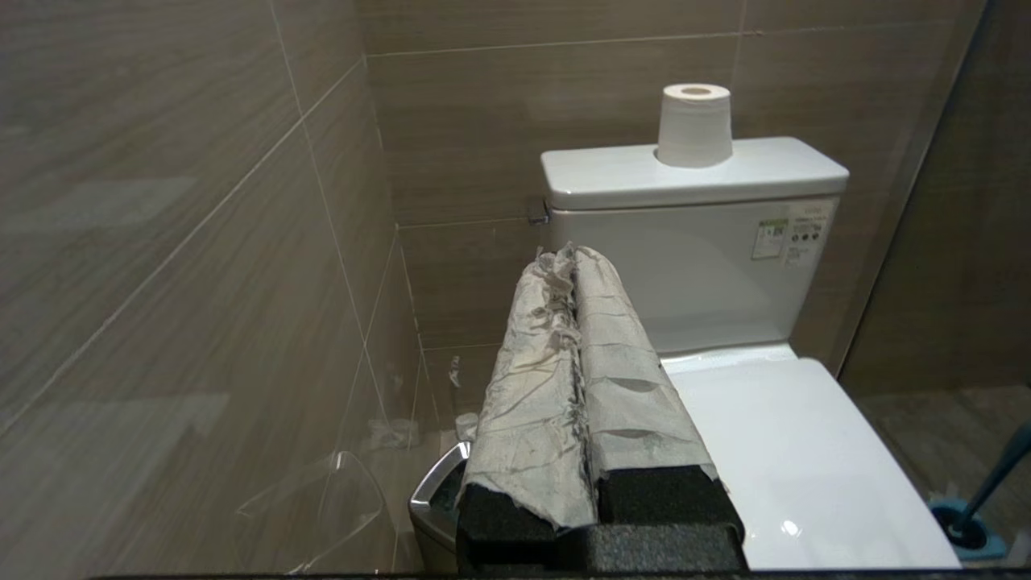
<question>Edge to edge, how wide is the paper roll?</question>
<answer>About 10.6 centimeters</answer>
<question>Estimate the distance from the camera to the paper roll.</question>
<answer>About 80.8 centimeters</answer>
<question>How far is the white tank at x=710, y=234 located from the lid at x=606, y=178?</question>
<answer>About 18.5 centimeters</answer>
